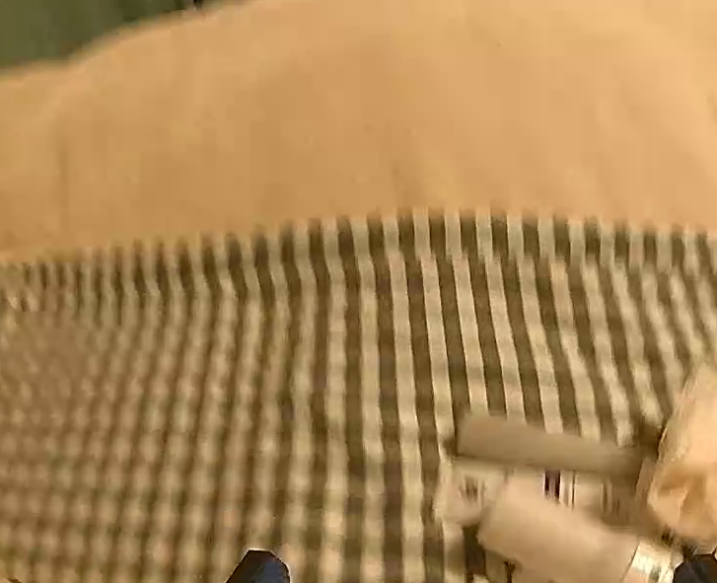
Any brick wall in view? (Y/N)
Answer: N.
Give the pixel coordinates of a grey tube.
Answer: 542,452
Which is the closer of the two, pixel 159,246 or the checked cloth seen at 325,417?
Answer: The checked cloth seen at 325,417.
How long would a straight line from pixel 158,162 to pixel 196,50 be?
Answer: 13.6 centimeters.
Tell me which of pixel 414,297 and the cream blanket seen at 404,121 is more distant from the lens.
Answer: The cream blanket seen at 404,121.
